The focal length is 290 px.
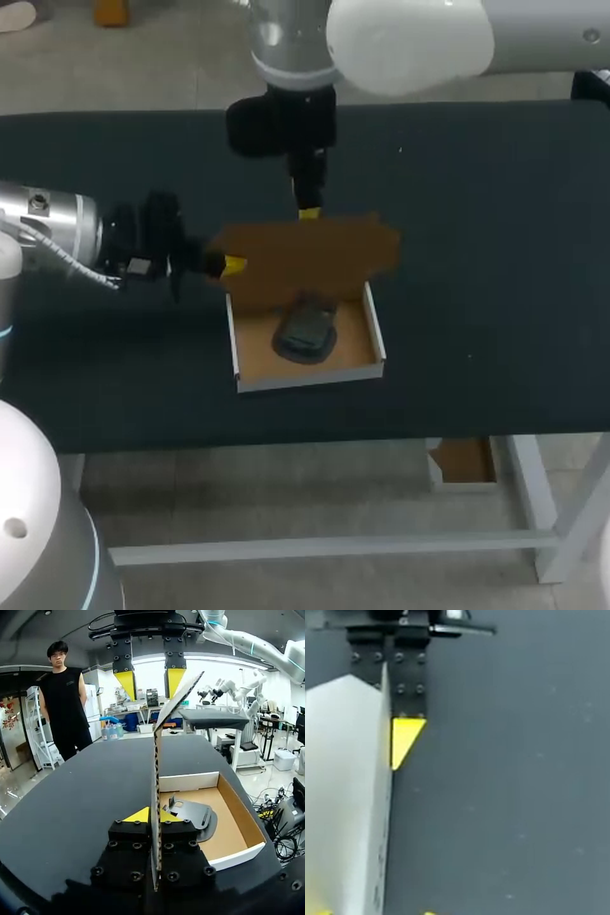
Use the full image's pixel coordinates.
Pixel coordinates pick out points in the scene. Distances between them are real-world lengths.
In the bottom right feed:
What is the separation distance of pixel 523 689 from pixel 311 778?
1.028 ft

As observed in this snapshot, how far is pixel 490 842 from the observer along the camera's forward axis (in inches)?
12.79

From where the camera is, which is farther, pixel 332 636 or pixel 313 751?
pixel 332 636

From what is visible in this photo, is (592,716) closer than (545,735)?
No

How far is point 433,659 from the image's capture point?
1.095 feet

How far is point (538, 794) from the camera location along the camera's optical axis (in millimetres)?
354

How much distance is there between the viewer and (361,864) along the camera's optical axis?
0.407ft

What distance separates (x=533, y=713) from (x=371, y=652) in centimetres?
25.3

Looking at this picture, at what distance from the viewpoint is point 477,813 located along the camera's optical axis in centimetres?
32.3

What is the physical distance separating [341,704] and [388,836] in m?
0.193

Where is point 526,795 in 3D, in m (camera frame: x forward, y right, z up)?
(0.348, 0.087, -0.038)

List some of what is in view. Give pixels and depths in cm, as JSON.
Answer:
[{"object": "raised lid", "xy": [343, 811], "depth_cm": 12.4}]

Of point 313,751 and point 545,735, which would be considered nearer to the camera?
point 313,751

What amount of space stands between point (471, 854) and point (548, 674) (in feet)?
0.884

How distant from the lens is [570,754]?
0.380 metres

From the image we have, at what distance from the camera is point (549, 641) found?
40.3 cm

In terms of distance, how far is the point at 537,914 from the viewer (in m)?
0.337

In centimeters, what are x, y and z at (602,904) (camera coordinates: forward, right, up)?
(38.0, 25.2, -20.8)
